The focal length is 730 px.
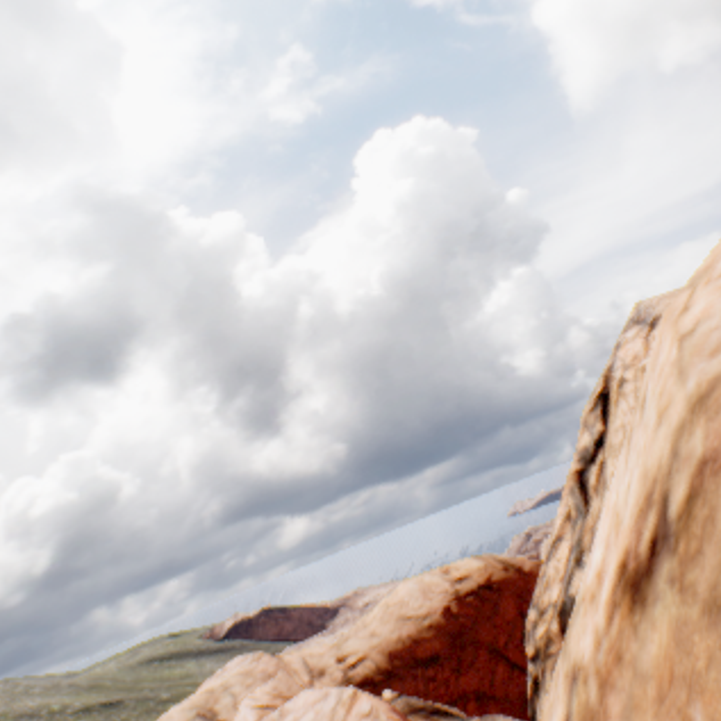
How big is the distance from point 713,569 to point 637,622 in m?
0.58

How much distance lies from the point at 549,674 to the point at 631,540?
21615 mm

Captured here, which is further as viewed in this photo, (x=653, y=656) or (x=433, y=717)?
(x=433, y=717)

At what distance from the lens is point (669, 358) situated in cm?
270

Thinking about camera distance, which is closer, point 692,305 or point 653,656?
point 653,656

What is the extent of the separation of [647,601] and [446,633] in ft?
91.9

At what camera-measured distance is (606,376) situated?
22731mm

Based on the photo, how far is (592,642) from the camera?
2.97 m

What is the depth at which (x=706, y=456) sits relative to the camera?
2046mm

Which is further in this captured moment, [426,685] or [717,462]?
[426,685]

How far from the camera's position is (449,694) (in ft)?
91.7

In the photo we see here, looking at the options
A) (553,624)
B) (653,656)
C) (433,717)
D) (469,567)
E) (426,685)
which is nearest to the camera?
(653,656)

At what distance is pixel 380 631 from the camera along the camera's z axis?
30.1m

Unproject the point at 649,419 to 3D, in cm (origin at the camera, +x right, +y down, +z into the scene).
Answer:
(110, 20, 282)

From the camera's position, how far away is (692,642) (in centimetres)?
200

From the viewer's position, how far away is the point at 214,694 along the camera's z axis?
98.2 ft

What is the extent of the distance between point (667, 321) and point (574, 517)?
854 inches

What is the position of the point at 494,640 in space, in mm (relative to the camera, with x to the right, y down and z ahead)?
(4976, 9722, 28861)

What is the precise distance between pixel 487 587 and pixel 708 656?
2934 centimetres

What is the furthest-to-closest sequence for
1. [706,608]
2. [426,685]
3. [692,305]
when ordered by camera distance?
[426,685]
[692,305]
[706,608]

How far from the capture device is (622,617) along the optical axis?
2603mm

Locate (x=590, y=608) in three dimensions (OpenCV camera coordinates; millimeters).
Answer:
(934, 952, 3153)

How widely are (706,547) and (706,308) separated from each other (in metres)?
0.97
